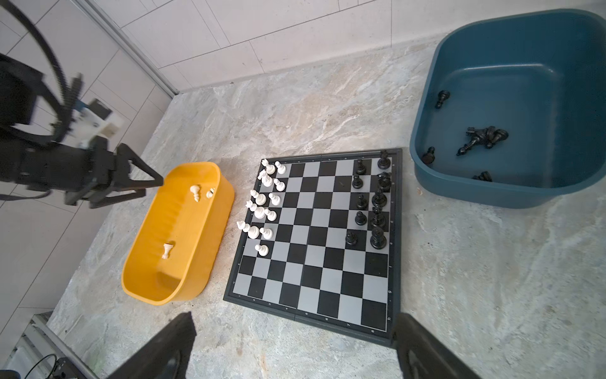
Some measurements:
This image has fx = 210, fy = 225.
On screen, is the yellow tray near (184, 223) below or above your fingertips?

Above

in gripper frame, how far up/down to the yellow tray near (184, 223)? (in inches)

Down by 6.3 inches

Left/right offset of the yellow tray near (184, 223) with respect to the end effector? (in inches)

Left by 9.2 inches

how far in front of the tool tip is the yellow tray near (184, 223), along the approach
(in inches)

13.6 inches

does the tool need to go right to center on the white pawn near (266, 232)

No

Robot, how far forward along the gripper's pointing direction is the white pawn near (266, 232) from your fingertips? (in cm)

22.3 centimeters

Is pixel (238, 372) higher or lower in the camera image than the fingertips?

Lower

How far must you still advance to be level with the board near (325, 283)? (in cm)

15.0 centimeters

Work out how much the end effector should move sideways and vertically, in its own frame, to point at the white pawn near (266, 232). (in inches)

Left by 1.5 inches, down by 4.0 inches

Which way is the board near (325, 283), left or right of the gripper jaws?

Right

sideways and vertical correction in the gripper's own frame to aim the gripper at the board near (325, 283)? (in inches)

Right by 1.9 inches, down by 5.2 inches

